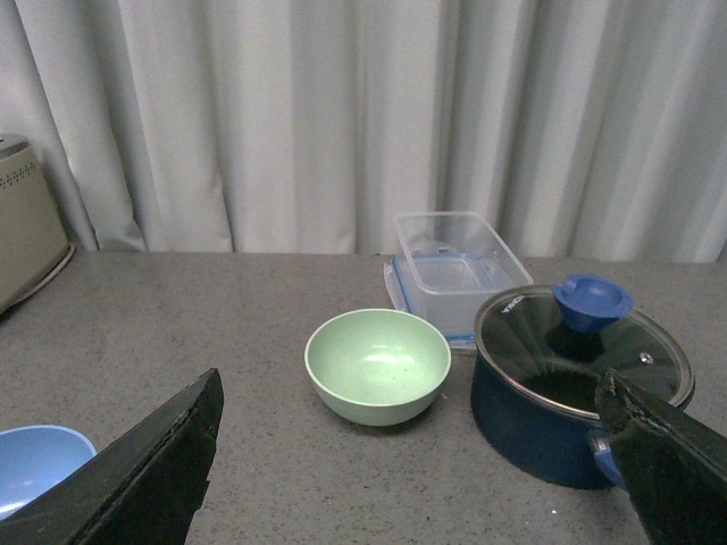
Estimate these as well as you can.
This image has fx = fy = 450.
Let me know the depth of point (534, 290).
A) 81.2 in
B) 37.1 in
C) 177.5 in
D) 17.0 in

D

So is point (361, 28) further from the camera than 12 in, would you say?
A) Yes
B) No

A

Give the depth of point (7, 285) relative to the camera.
A) 8.6 in
B) 22.1 in
C) 13.8 in
D) 35.4 in

B

Which one's further back, point (708, 520) or point (613, 32)?
A) point (613, 32)
B) point (708, 520)

A

